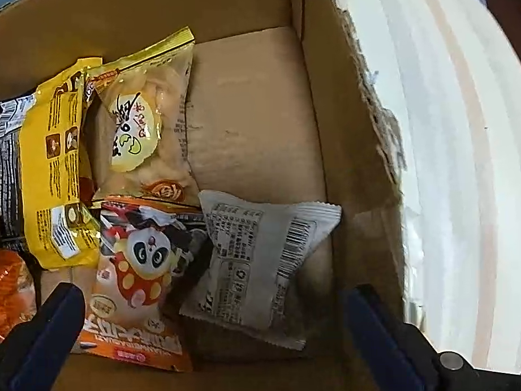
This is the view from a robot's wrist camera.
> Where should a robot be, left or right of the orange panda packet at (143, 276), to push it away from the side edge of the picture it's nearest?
Left
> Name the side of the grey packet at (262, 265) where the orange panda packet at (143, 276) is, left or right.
Left
